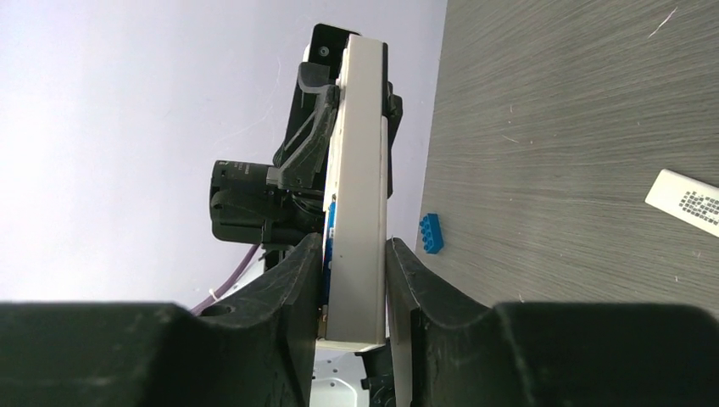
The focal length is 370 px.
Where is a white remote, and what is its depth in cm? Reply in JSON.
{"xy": [680, 195], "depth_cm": 26.6}
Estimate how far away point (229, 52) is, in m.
0.679
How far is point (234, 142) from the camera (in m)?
0.698
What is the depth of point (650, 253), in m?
0.284
